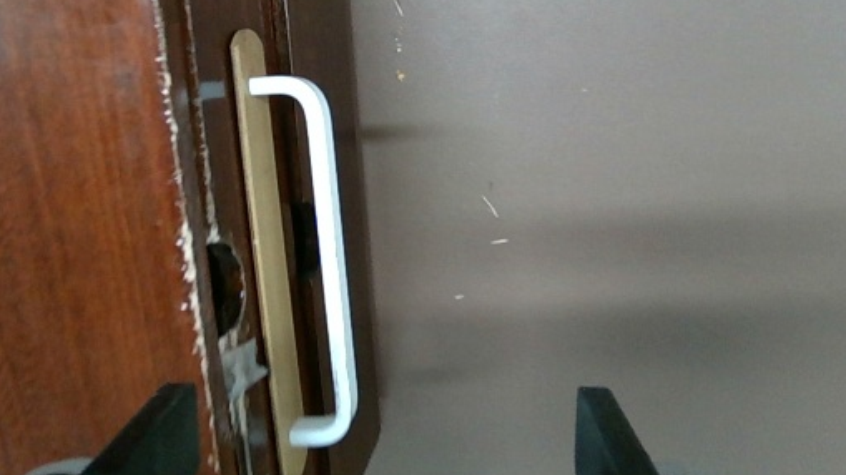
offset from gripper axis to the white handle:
left: 4.1 cm, down: 6.8 cm
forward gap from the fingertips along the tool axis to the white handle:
11.0 cm
